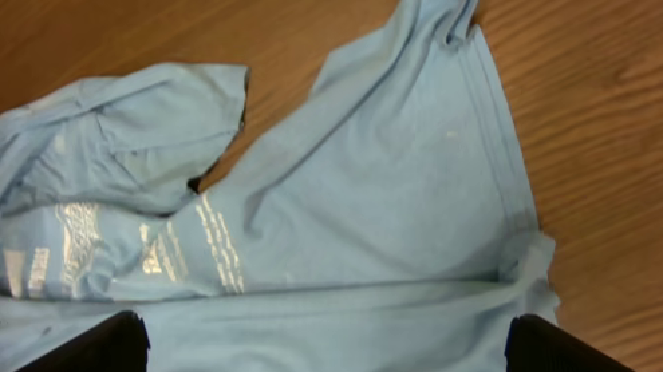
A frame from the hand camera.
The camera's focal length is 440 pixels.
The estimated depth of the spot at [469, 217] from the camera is 349 mm.
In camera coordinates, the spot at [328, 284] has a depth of 377 mm.
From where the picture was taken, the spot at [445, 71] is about 349 mm away.
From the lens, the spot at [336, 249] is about 374 mm away.
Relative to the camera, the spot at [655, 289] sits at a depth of 320 mm.
